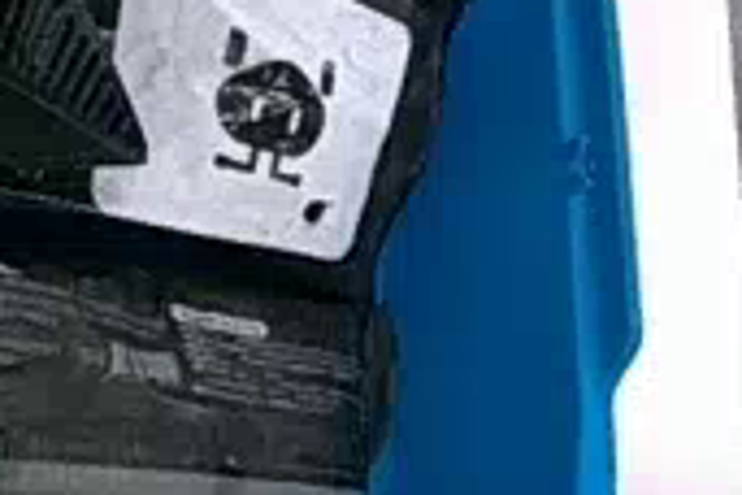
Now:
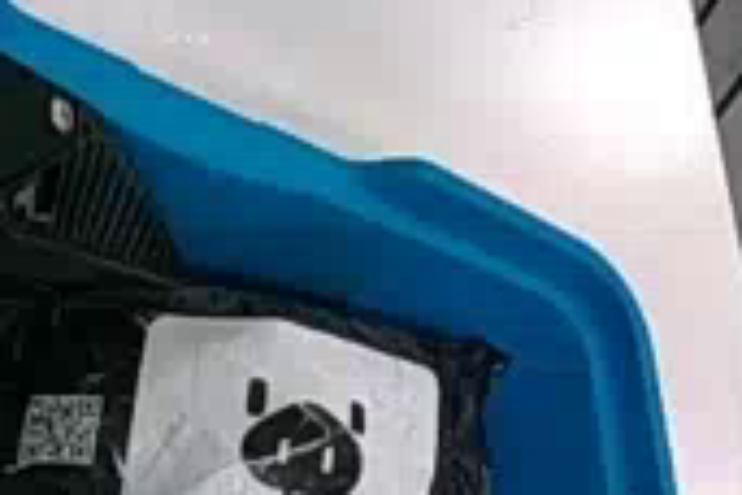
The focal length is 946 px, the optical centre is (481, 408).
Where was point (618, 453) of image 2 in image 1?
[575, 96]
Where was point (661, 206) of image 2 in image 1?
out of view
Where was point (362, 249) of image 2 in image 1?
out of view
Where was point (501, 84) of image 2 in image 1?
out of view
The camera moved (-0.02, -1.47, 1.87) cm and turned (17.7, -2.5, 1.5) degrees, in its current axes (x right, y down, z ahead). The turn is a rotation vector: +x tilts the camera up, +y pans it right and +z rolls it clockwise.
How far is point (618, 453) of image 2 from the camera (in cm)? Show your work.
In image 1: (575, 96)
Lens distortion: small
With the camera's turn undone = (575, 96) rotated by (-17.7, 2.5, -1.5) degrees = (607, 395)
Parallax in y = 395 − 453 = -58 px
Pixels from centre = 395 − 408 = -13 px
Depth = (focal length × move down − pixels from centre × move ahead) ÷ parallax = (946 × (-1.47) − (-13) × 1.87) ÷ (-58) = (-1390.62 − (-24.31)) ÷ (-58) = -1366.31 ÷ (-58) = 23.6 cm
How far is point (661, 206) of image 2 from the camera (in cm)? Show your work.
In image 1: out of view, so can't triangulate
Depth ≈ 42.9 cm
